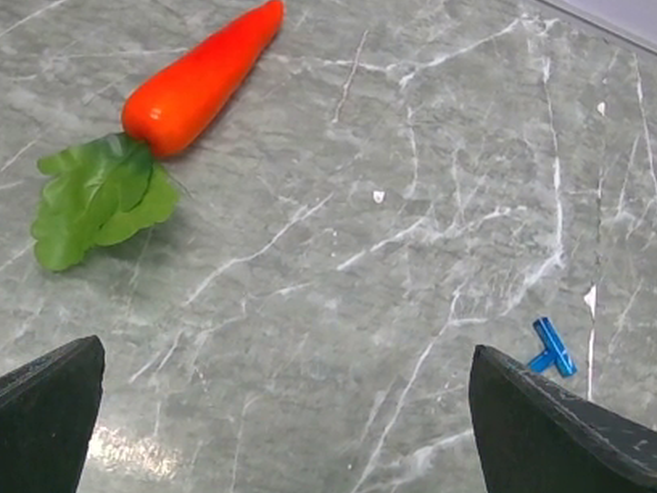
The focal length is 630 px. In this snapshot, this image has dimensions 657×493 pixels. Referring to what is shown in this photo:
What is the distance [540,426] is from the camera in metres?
0.103

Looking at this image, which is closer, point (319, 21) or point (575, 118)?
point (319, 21)

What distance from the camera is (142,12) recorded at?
46.6 cm

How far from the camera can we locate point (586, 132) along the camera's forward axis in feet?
1.803

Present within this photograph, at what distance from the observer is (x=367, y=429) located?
0.374m

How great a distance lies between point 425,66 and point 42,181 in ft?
1.023

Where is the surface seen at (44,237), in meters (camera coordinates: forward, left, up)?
(0.352, 0.161, 0.005)

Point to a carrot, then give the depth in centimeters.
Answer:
[200,70], 41.4 centimeters

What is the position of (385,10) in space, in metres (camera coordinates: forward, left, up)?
(0.544, -0.048, 0.198)

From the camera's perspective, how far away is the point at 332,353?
39.0 centimetres

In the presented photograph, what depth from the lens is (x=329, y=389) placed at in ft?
1.243

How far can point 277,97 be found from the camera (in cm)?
46.8

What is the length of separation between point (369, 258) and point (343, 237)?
2.2 centimetres

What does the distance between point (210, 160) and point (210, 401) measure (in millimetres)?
164

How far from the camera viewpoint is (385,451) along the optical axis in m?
0.371

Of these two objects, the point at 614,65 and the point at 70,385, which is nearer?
the point at 70,385

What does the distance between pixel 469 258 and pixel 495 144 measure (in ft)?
0.368

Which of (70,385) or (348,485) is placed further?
(348,485)
